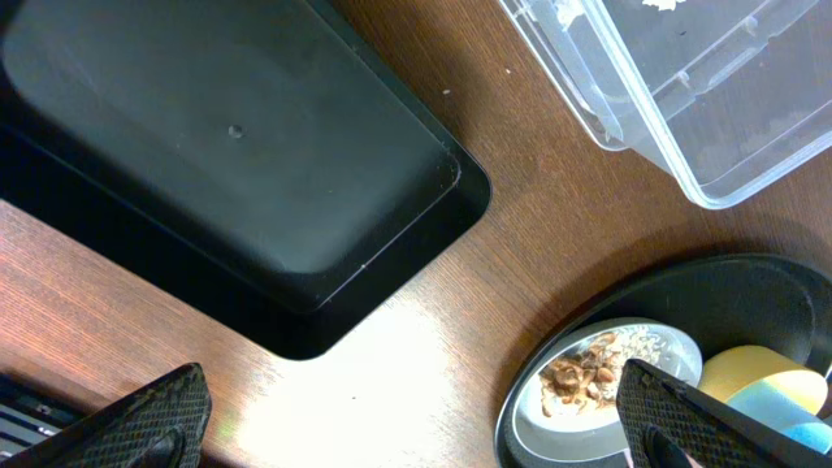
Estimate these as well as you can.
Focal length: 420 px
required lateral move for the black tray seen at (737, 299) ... Right.
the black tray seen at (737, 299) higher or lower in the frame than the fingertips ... Higher.
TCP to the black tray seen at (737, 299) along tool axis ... 25.1 cm.
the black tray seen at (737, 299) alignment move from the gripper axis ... Right by 29.6 cm / down by 15.1 cm.
